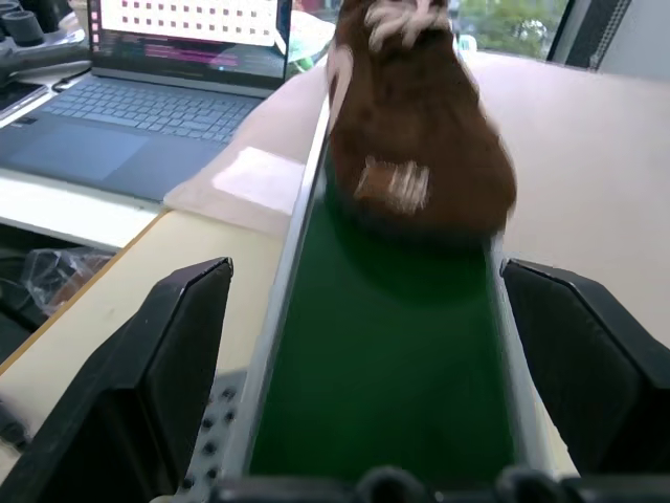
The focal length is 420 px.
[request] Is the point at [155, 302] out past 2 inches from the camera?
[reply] yes
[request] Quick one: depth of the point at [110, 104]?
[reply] 22.5 inches
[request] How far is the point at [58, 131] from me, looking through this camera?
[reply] 20.4 inches
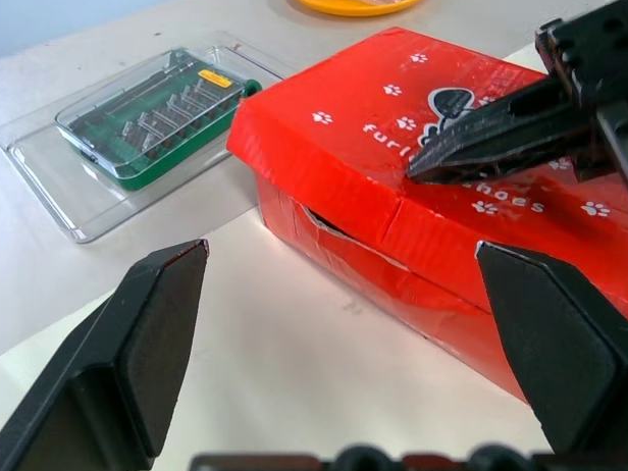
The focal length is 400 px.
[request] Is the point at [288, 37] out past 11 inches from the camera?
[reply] yes
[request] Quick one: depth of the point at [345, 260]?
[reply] 9.2 inches
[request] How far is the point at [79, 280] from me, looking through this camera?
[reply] 10.5 inches
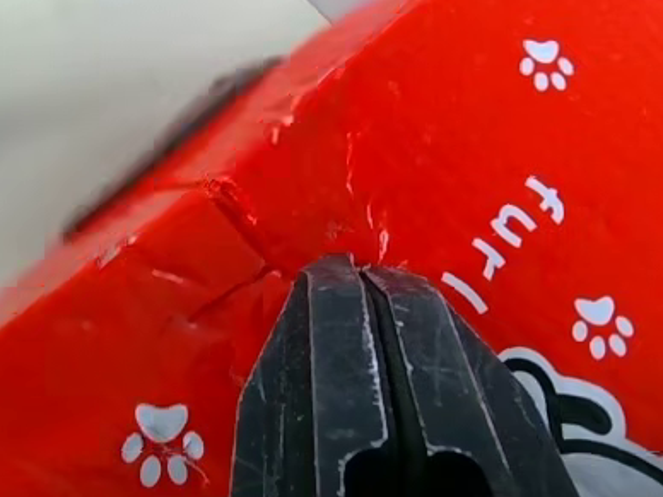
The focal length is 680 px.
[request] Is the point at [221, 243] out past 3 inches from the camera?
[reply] yes
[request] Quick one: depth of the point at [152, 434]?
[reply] 4.0 inches
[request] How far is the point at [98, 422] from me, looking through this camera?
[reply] 4.0 inches
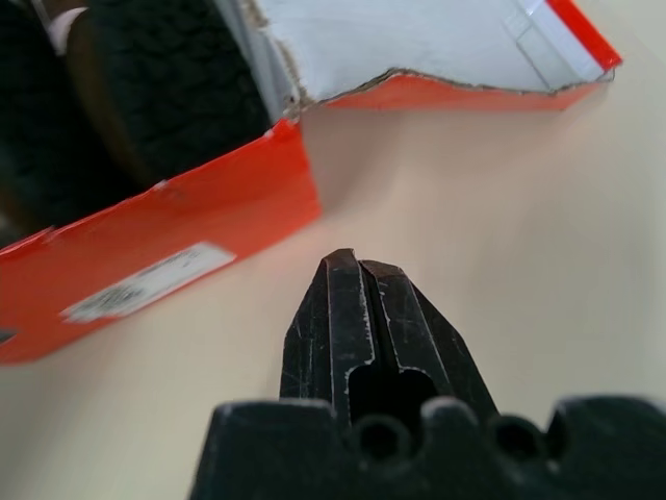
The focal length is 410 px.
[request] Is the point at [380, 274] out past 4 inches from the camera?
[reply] no
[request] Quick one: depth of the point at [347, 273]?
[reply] 3.1 inches
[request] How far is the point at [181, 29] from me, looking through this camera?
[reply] 5.1 inches
